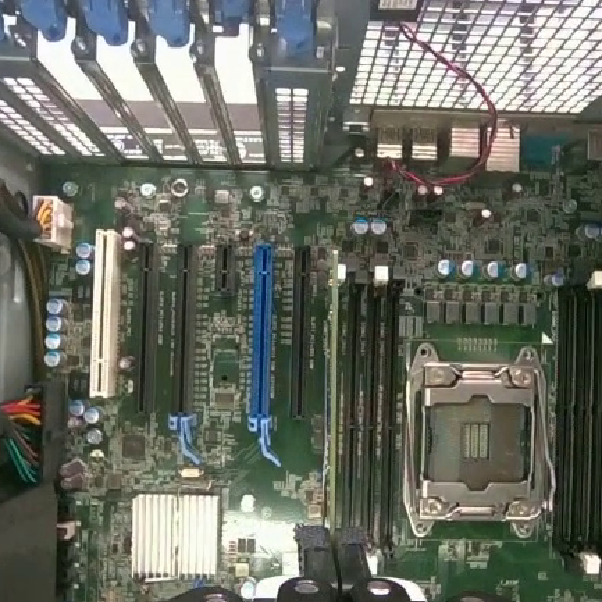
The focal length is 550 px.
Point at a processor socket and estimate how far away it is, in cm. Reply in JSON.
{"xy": [473, 437], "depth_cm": 29.6}
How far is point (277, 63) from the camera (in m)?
0.189
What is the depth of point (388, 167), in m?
0.298
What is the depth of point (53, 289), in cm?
29.4
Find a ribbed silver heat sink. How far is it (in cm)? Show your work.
Location: (178, 537)
Opposite edges: (132, 537), (218, 537)
Span in pixels = 218 − 132 = 86 px
Real span ≈ 4.5 cm
Depth = focal length × real span ÷ span in pixels = 550 × 4.5 ÷ 86 = 28.8 cm
